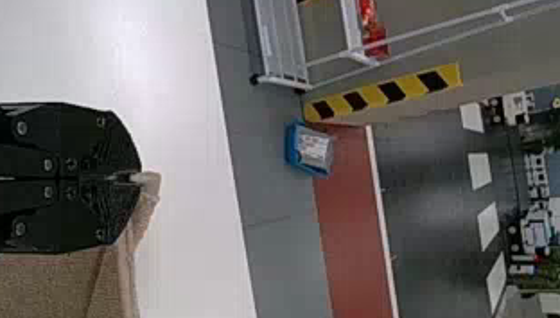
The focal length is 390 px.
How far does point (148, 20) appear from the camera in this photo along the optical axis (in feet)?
1.21

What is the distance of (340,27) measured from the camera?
2.00m

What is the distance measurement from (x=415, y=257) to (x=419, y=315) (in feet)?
1.55

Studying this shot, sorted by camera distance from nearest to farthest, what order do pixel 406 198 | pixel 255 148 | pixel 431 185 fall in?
1. pixel 255 148
2. pixel 406 198
3. pixel 431 185

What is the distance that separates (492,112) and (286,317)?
823.2 centimetres

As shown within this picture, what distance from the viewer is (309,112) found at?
213.8cm

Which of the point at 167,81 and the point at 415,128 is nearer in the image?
the point at 167,81

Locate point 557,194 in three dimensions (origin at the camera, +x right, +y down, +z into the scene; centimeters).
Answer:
(820.1, 106.9, 1159.6)

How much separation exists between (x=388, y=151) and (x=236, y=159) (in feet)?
6.24

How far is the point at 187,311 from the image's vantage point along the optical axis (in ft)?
1.15

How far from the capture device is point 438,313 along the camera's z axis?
3.65 m

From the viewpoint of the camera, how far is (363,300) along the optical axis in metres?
2.41

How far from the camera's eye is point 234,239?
0.41m

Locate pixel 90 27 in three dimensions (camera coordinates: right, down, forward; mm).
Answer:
(-157, -109, 322)

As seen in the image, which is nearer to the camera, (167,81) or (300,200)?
(167,81)

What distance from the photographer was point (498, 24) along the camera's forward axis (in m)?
1.50

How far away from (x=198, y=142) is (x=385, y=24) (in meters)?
1.70

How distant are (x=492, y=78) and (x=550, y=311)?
777.4cm

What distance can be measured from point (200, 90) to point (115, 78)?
9.6 centimetres

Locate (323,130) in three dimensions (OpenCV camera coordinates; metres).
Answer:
(0.264, -0.172, 2.380)

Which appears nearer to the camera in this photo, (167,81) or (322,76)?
(167,81)

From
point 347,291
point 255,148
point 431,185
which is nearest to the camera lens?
point 255,148

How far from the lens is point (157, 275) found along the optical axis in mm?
330
